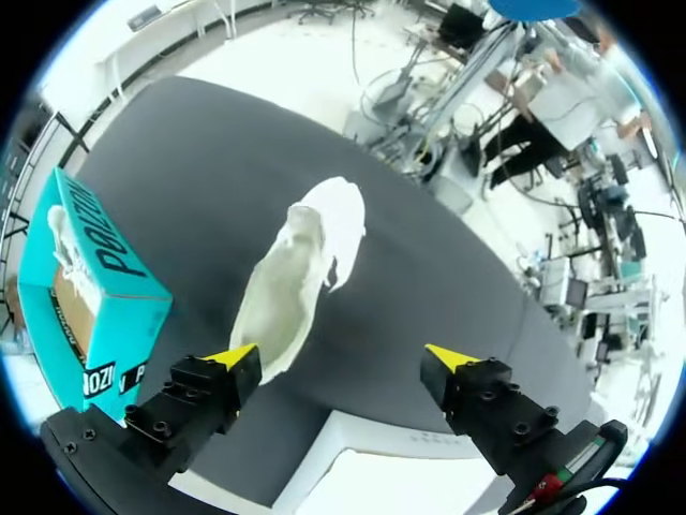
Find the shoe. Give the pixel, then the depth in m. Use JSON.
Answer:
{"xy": [295, 281], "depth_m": 0.215}

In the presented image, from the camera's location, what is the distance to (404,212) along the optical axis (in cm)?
37.2

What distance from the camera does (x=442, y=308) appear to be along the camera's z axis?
0.356m

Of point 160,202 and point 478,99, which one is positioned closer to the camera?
point 160,202

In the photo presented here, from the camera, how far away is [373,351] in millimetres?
322

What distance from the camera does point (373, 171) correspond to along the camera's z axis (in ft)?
1.231

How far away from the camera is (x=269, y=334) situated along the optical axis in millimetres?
217

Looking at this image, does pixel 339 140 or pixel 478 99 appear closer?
pixel 339 140

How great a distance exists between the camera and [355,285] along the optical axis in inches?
13.10

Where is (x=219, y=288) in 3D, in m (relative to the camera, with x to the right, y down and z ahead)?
(-0.181, 0.036, 0.294)

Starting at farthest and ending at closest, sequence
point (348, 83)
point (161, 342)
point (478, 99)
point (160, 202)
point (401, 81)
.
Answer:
1. point (478, 99)
2. point (348, 83)
3. point (401, 81)
4. point (160, 202)
5. point (161, 342)

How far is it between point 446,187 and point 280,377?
1.092 m

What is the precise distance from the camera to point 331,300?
322 millimetres

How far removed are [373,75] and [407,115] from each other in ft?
2.860

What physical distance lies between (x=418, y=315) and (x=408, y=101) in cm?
125.4

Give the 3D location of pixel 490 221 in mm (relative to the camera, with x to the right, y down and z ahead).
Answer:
(1075, -305, 1388)

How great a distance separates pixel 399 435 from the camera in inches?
10.72

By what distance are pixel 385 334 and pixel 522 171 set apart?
1619mm
